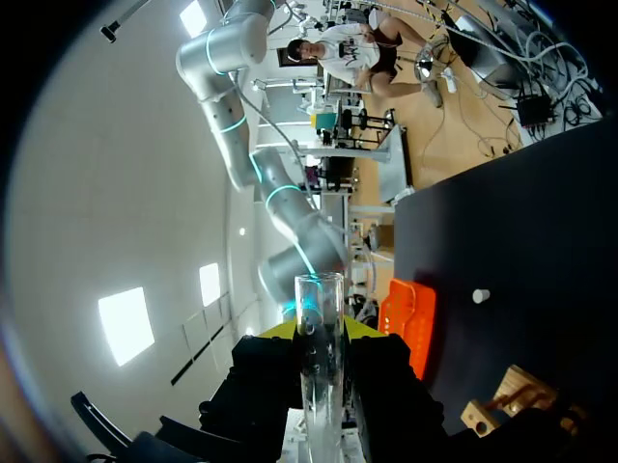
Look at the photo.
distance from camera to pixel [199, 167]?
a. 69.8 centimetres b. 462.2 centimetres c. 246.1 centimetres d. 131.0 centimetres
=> c
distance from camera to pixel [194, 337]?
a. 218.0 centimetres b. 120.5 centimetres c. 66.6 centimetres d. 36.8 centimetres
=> a
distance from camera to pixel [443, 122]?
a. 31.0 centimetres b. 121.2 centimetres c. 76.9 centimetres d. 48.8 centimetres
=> b
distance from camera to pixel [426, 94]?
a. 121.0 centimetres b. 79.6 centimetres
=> a
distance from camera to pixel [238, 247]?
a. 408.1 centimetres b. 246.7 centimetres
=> a
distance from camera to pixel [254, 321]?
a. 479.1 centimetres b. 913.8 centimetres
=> a
